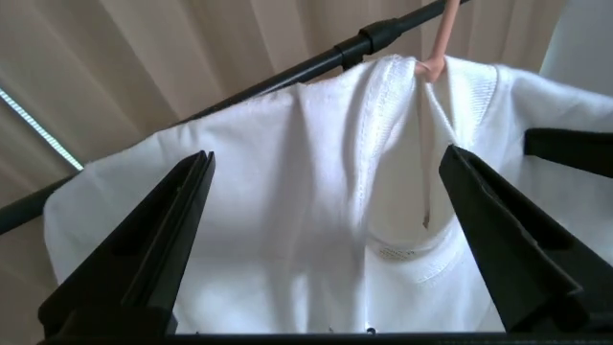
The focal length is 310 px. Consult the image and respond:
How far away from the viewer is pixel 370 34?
36.4cm

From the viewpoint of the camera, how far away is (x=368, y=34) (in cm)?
36.5

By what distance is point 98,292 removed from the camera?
8.7 cm
